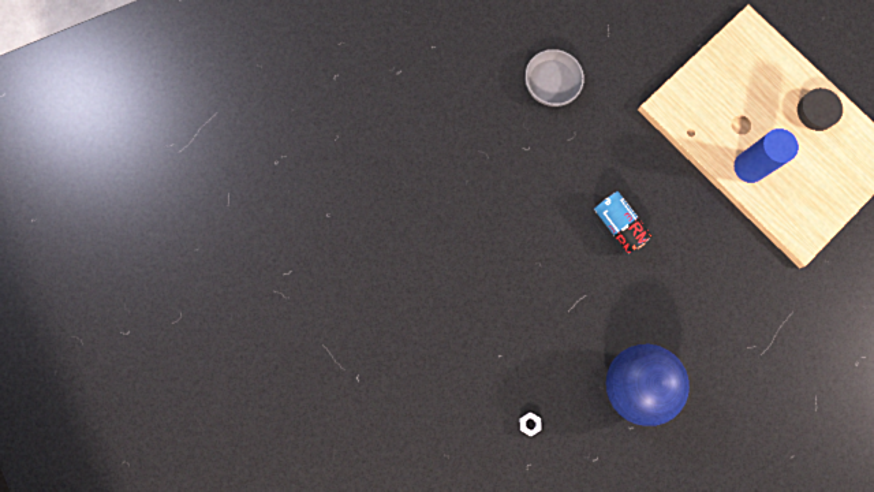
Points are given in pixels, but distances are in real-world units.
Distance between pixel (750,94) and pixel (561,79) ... 17.4 centimetres
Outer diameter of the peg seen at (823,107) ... 3.8 centimetres
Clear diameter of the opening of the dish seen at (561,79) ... 5.0 centimetres
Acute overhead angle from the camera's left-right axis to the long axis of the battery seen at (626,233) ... 54 deg
